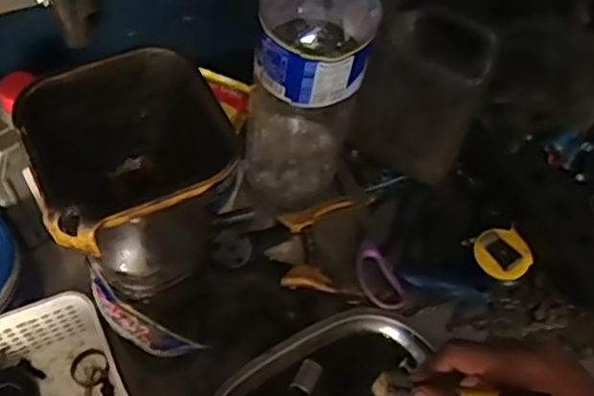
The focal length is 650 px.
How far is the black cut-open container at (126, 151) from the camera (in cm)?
33.5
